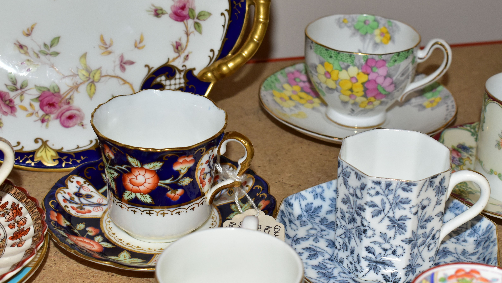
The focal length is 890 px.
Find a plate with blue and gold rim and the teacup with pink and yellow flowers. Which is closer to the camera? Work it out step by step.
Plate with blue and gold rim: at (112, 242), depth ≈ 46.8 cm
Teacup with pink and yellow flowers: at (365, 65), depth ≈ 56.2 cm
Compare the depths: 46.8 < 56.2
Closer: plate with blue and gold rim
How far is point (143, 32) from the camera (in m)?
0.553
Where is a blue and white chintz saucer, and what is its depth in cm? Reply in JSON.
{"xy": [336, 278], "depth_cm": 45.1}
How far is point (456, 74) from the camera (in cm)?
69.8
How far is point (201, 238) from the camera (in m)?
0.395
